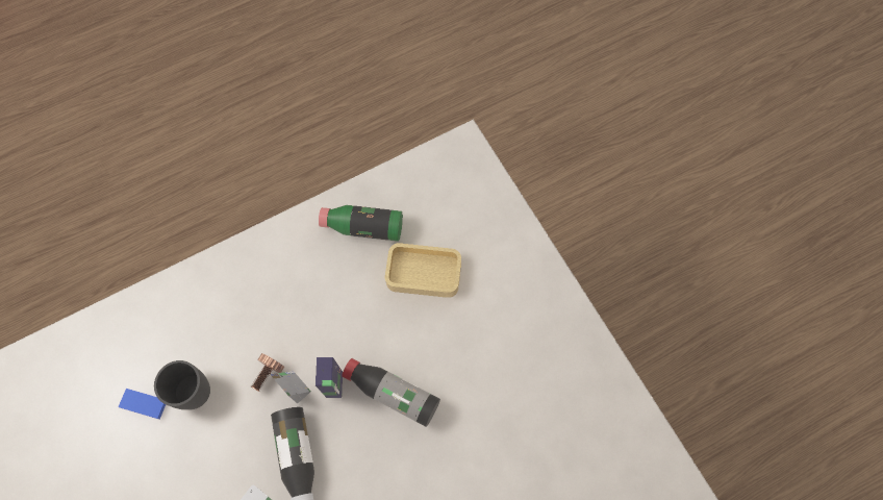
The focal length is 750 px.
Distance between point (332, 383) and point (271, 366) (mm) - 116 millimetres
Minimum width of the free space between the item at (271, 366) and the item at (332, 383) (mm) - 60 millimetres
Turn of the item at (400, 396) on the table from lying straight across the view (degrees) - 28°
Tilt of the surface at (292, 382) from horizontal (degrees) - 68°
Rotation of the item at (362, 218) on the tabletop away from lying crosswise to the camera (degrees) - 7°
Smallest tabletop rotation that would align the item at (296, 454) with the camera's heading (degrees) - 12°
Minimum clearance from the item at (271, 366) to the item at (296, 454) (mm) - 40 millimetres
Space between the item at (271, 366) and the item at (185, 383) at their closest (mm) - 59 millimetres
